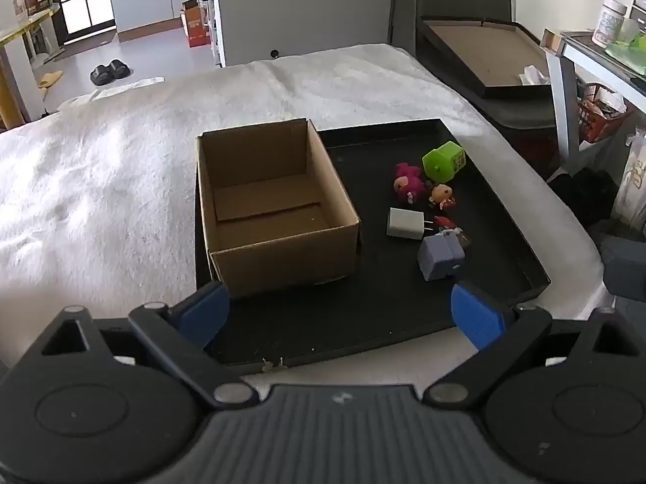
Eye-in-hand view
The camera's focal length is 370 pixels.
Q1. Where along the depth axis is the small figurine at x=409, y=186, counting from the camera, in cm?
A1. 49

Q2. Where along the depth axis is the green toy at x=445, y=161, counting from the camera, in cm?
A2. 50

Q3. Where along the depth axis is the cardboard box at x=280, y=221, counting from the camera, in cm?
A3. 46

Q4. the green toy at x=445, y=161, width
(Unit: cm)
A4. 5

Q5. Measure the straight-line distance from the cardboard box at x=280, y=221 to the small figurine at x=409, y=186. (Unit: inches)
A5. 7

